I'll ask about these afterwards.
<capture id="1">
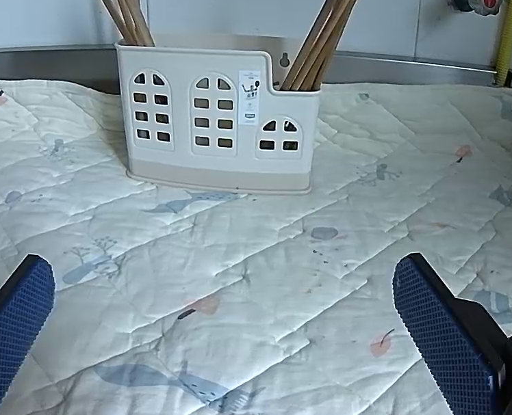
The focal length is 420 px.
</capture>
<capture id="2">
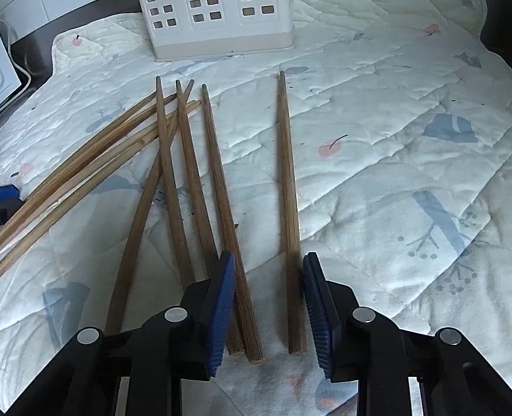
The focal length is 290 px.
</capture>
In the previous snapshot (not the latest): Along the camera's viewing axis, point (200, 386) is 237 mm out.
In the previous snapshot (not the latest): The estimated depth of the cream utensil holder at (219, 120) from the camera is 380 mm.
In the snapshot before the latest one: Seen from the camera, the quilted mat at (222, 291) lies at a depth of 306 mm.
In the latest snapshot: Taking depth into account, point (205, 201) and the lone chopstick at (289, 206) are 49 mm apart.
